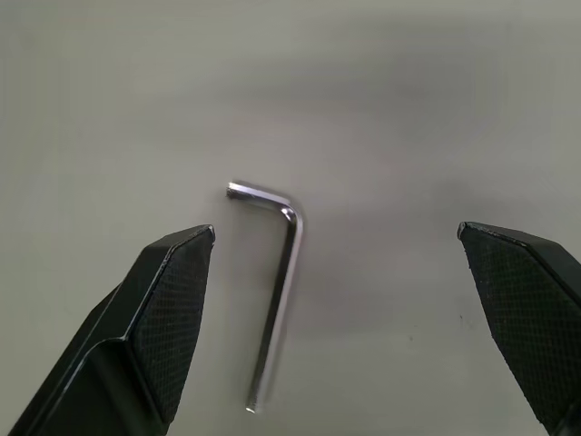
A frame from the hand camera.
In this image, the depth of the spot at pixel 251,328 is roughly 0.118 m.
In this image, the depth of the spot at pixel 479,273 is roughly 0.091 m.
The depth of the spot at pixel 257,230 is 0.123 m.
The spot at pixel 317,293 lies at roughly 0.122 m from the camera.
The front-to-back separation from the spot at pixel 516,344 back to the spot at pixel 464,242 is 0.025 m.
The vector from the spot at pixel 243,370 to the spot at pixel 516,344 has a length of 0.077 m.
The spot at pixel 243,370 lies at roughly 0.115 m from the camera.
